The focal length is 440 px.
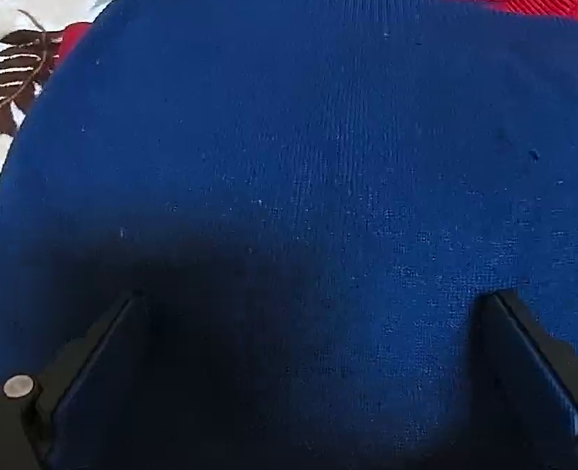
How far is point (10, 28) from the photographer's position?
8.32 inches

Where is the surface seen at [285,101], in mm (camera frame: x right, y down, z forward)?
(-1, -45, 142)

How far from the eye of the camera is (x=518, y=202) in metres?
0.115

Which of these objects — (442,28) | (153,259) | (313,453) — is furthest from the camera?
(442,28)

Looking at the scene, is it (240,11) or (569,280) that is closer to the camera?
(569,280)

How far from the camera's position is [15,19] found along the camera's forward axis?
0.217 metres

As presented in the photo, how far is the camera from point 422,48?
152 mm

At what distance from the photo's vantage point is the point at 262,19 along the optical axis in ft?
0.547

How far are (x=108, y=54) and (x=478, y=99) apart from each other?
147mm

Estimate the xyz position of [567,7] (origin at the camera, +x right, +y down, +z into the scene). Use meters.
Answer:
(0.161, -0.126, 0.188)

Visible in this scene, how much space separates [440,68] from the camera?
14.5 cm

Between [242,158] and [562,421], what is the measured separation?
0.112 m

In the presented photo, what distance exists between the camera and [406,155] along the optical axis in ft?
0.417

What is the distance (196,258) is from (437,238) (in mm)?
66

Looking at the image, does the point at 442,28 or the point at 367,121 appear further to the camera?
the point at 442,28

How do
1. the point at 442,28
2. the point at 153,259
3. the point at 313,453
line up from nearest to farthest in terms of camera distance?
the point at 313,453, the point at 153,259, the point at 442,28

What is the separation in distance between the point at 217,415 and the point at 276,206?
60 millimetres

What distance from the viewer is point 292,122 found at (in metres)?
0.137

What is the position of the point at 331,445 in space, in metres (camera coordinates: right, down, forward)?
(0.010, 0.051, 0.097)

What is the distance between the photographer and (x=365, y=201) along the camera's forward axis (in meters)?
0.122

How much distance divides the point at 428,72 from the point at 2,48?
23.6 centimetres

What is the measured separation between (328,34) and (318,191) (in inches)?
2.94

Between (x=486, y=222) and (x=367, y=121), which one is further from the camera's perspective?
(x=367, y=121)
